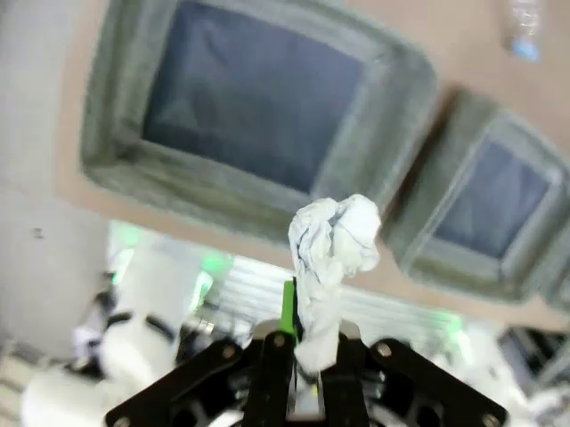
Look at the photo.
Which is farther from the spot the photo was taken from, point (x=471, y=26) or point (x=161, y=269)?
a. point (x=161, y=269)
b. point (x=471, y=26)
a
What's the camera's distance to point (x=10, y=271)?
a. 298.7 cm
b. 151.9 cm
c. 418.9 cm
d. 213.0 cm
b
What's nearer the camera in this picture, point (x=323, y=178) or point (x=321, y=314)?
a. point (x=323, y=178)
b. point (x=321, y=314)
b
